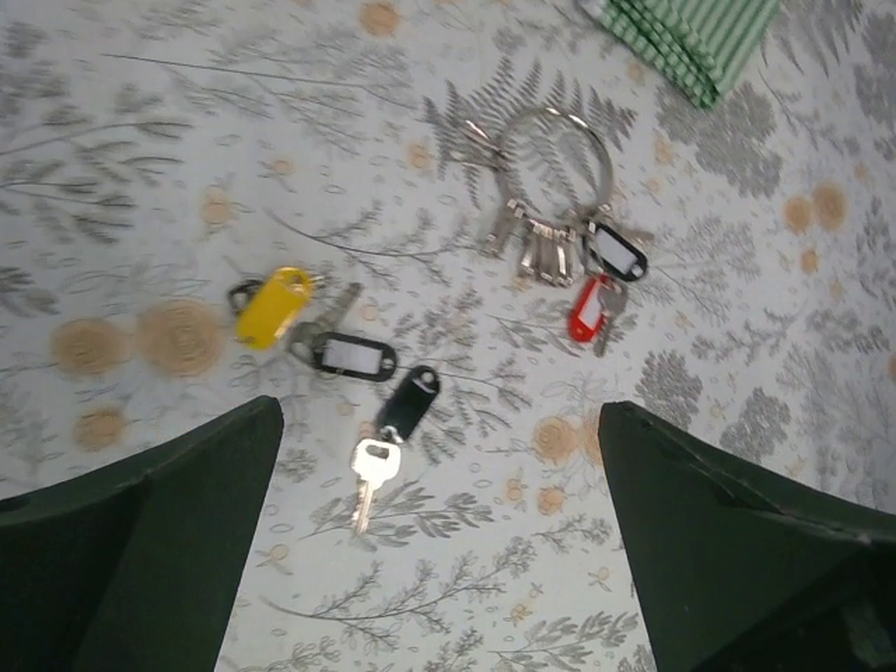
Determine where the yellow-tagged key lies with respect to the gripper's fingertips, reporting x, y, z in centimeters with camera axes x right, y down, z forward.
-9.1, -3.1, 12.9

